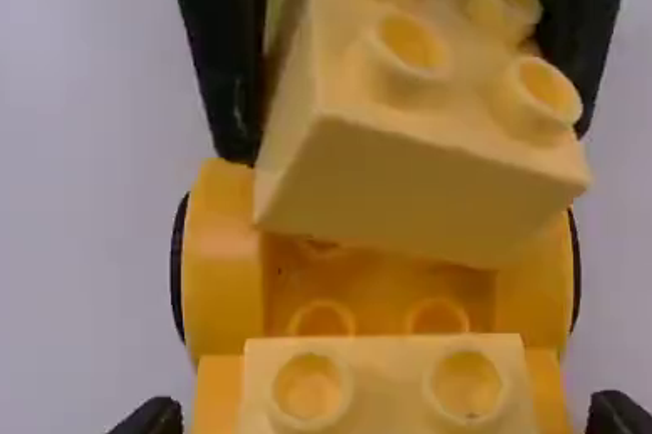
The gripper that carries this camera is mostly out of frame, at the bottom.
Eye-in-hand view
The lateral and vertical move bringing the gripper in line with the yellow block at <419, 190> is 0.3 cm right and 4.2 cm up.
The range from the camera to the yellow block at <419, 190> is 7.1 cm.
